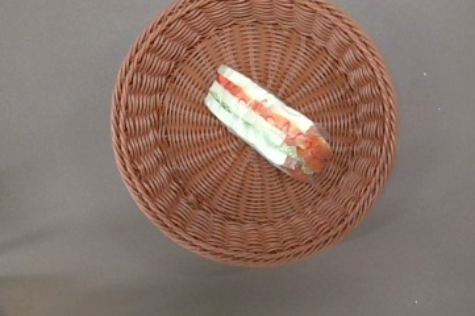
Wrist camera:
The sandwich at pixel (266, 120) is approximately 51 mm in width.
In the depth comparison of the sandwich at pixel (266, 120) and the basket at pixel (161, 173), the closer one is the sandwich.
